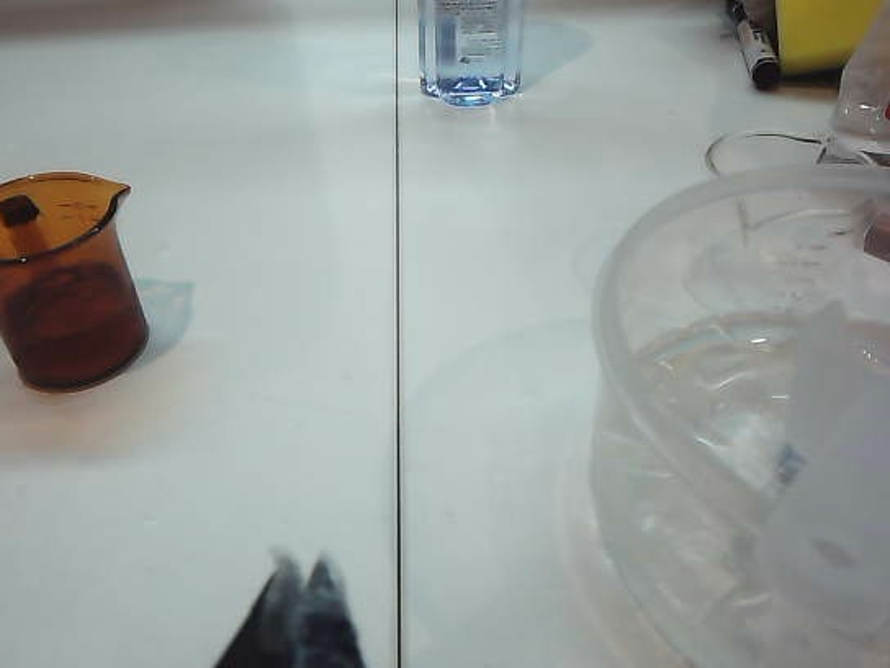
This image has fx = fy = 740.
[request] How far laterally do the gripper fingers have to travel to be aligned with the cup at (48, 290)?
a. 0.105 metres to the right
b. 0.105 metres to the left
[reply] b. 0.105 metres to the left
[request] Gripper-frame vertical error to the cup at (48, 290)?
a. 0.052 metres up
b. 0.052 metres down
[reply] b. 0.052 metres down
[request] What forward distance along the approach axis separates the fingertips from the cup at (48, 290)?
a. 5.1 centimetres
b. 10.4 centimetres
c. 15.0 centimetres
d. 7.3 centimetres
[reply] c. 15.0 centimetres
